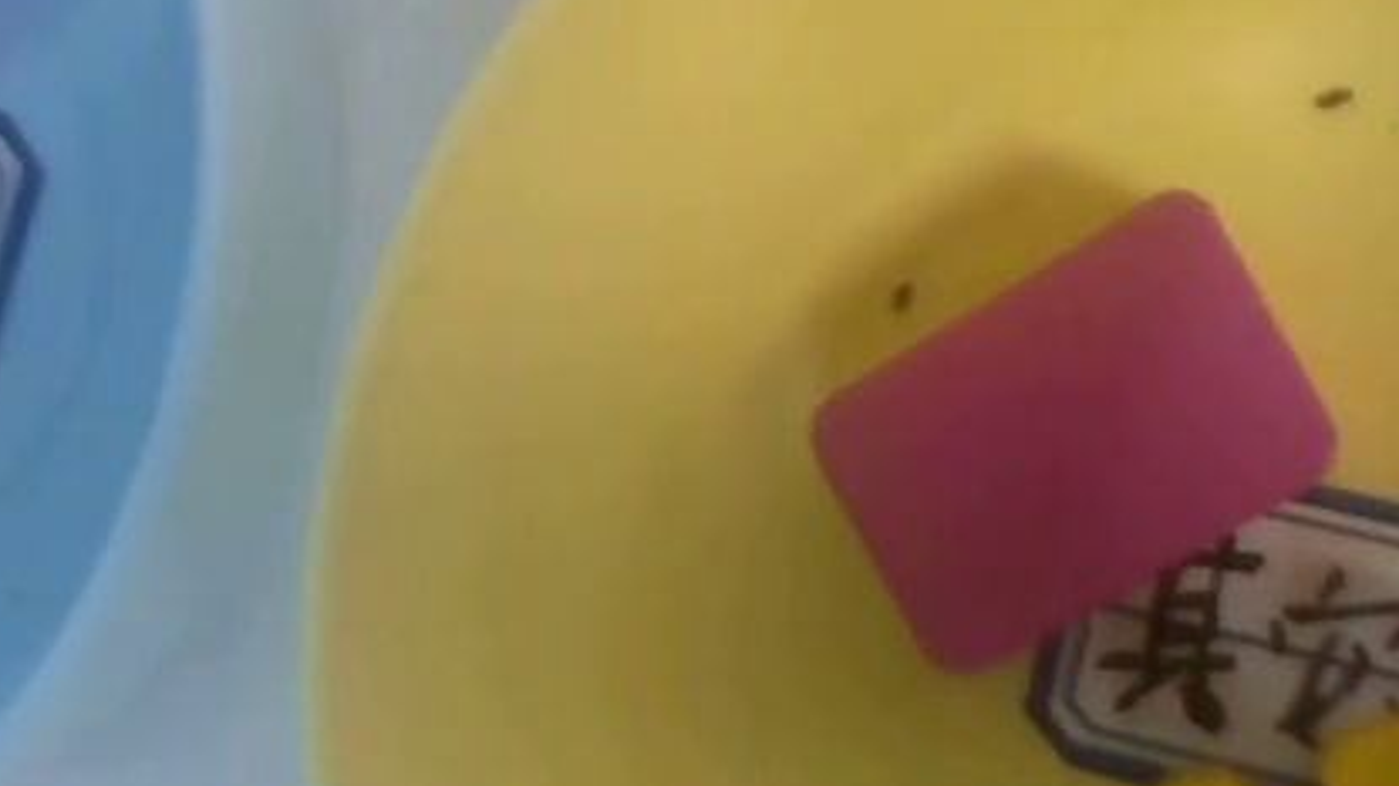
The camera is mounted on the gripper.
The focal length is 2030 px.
> With the gripper at the image centre, which of its sides is less likely to bump the pink rounded square, right or left?
left
> Would cropping away the left half of this picture keep the pink rounded square in view?
yes
